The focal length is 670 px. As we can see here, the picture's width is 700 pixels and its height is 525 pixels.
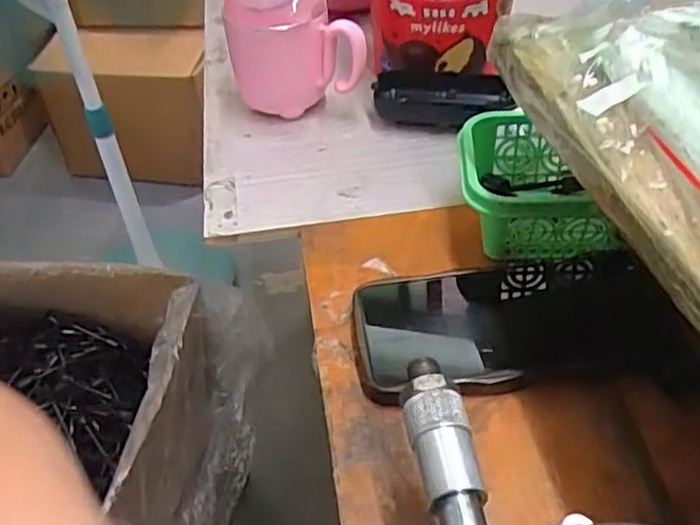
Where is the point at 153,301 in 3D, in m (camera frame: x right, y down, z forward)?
(-0.244, 0.048, 0.825)

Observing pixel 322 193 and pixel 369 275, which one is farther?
pixel 322 193

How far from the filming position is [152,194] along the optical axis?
5.565 ft

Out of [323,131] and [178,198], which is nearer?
[323,131]

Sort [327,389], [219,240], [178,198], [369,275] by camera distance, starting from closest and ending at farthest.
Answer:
[327,389] → [369,275] → [219,240] → [178,198]

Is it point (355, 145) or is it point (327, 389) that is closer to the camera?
point (327, 389)

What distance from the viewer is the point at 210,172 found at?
489 mm

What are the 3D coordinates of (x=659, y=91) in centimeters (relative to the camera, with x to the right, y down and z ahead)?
(12.1, -6.7, 26.5)

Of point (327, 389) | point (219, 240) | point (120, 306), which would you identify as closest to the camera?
point (327, 389)

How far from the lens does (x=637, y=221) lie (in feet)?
0.785

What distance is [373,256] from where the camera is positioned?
42.1 cm

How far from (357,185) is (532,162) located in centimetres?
12.1

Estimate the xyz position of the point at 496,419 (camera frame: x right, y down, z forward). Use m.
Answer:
(0.072, 0.078, 0.333)

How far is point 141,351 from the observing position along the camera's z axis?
2.885 feet

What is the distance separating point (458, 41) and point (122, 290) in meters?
0.521

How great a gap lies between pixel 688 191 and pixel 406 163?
10.76 inches

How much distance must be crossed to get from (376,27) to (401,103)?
6.3cm

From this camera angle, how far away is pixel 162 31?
4.991ft

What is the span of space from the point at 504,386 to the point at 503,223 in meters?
0.093

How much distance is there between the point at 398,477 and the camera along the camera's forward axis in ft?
1.027

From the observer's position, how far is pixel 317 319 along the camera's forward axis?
1.261ft

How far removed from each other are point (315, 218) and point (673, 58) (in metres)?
0.241

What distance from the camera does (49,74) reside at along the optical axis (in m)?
1.472
